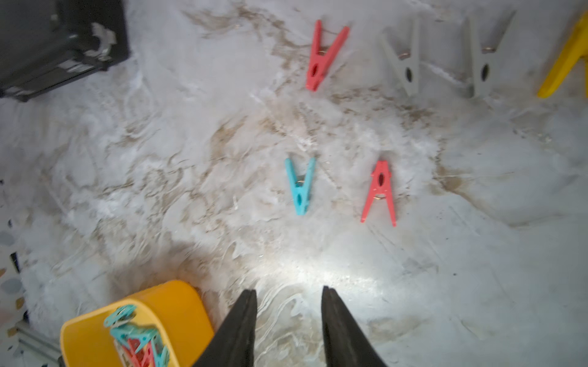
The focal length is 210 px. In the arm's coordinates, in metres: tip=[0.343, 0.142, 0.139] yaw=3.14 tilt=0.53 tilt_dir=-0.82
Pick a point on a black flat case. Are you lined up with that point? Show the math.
Black flat case: at (54, 42)
Spot straight below the gripper: (336, 226)
Error right in the picture ≈ -0.315 m
Error up in the picture ≈ 0.188 m
Picture right, in the arm's axes = (cos(yaw), sin(yaw)) = (cos(3.14), sin(3.14)) = (-1.000, 0.002)
Picture up, in the arm's axes = (-sin(yaw), cos(yaw)) = (-0.002, -1.000)
Move = error right * picture right + error up * picture up = -0.315 * (-1.000, 0.002) + 0.188 * (-0.002, -1.000) = (0.315, -0.189) m
Target = tip + move = (0.343, 0.142) + (0.315, -0.189) = (0.658, -0.047) m
Length of the move = sqrt(0.315^2 + (-0.189)^2) = 0.367 m
Lined up (within 0.02 m)? 0.367 >= 0.02, so no
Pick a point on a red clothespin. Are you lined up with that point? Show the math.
Red clothespin: at (380, 193)
Spot straight below the gripper: (336, 226)
Error right in the picture ≈ 0.039 m
Error up in the picture ≈ 0.035 m
Picture right, in the arm's axes = (cos(yaw), sin(yaw)) = (cos(3.14), sin(3.14)) = (-1.000, 0.002)
Picture up, in the arm's axes = (-sin(yaw), cos(yaw)) = (-0.002, -1.000)
Move = error right * picture right + error up * picture up = 0.039 * (-1.000, 0.002) + 0.035 * (-0.002, -1.000) = (-0.039, -0.035) m
Target = tip + move = (0.343, 0.142) + (-0.039, -0.035) = (0.304, 0.107) m
Length of the move = sqrt((-0.039)^2 + (-0.035)^2) = 0.052 m
Lined up (within 0.02 m)? 0.052 >= 0.02, so no
